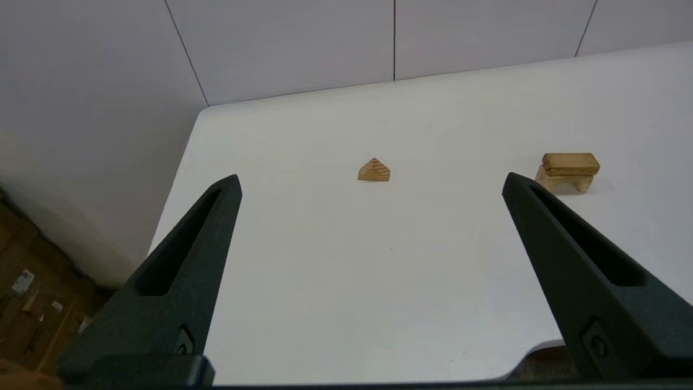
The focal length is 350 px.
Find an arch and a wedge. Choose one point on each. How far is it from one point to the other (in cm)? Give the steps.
Arch: at (563, 184), depth: about 49.1 cm
Wedge: at (374, 170), depth: about 52.4 cm
Difference in the image plane: about 26.7 cm
Depth difference = 52.4 - 49.1 = 3.3 cm
Distance = sqrt(difference in the image plane^2 + depth difference^2) = sqrt(26.7^2 + 3.3^2) = 26.9 cm
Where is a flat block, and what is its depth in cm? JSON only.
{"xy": [571, 163], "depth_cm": 45.4}
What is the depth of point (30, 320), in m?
0.96
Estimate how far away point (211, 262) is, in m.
0.09
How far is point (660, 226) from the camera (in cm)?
42.8
